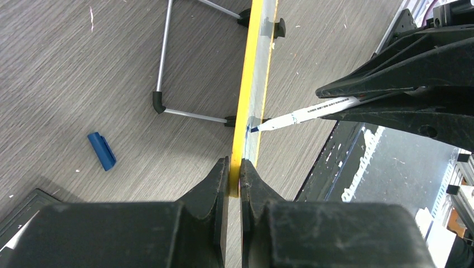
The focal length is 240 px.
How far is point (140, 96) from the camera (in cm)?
27.8
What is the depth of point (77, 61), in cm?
24.7
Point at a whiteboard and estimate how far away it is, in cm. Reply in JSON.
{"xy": [254, 67], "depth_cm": 13.5}
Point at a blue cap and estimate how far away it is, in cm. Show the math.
Location: (102, 151)
Endpoints: (93, 132), (111, 167)
Size in the image = √((111 − 93)² + (167 − 132)²) = 39 px
Actual size ≈ 4.1 cm
Distance = focal length × actual size ÷ size in the image = 240 × 4.1 ÷ 39 = 25.2 cm
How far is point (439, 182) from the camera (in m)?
0.685
